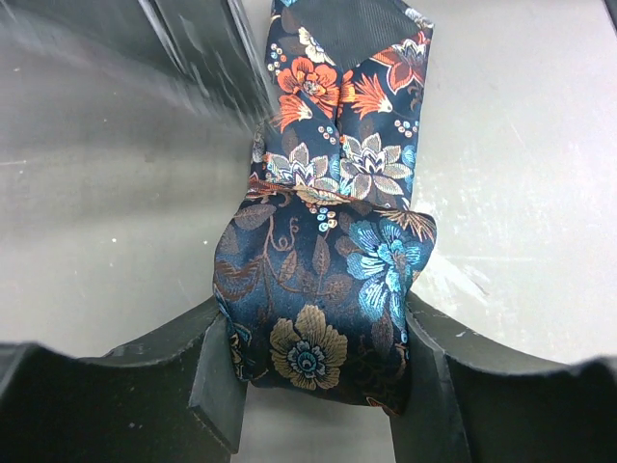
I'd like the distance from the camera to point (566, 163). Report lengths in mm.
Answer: 172 millimeters
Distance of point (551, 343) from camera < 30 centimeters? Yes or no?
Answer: yes
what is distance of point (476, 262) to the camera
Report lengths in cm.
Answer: 15.8 centimeters
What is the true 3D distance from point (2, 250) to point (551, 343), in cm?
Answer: 22.8 centimeters
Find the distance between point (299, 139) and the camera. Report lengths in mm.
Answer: 161 millimeters
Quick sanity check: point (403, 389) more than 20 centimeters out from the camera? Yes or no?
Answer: no
